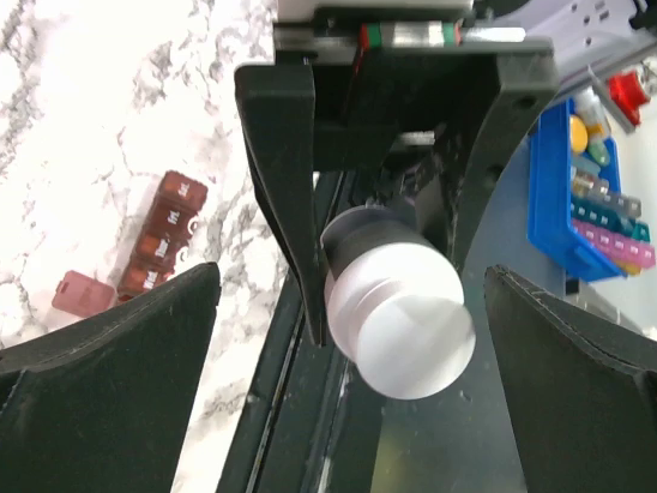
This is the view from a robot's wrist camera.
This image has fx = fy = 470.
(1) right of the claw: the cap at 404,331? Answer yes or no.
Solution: Yes.
